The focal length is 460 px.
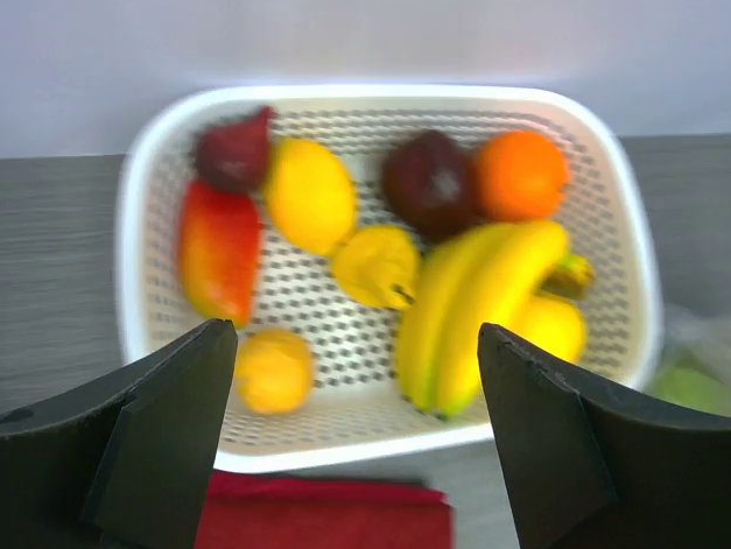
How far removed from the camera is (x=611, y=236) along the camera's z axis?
1.157ft

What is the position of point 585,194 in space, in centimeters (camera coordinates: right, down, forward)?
(18.0, -6.6, 37.1)

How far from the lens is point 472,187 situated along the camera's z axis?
0.34 meters

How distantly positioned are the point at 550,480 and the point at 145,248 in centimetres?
25.6

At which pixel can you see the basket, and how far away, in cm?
(377, 98), 31.9 cm

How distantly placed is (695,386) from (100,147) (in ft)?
1.80

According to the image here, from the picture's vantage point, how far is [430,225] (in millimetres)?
342

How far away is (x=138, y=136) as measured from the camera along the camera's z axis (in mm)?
342

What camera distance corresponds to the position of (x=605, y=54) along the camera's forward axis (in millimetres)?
313

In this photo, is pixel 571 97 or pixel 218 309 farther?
pixel 571 97

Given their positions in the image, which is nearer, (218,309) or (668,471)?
(668,471)

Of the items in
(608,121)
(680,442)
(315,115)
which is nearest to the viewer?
(680,442)

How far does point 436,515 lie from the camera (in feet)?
1.04

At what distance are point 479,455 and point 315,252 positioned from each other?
0.695 ft

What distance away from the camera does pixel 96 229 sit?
13.70 inches

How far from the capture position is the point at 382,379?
365 mm

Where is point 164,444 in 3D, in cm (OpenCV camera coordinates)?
(-4.2, 3.6, 9.5)

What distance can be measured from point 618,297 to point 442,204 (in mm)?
154
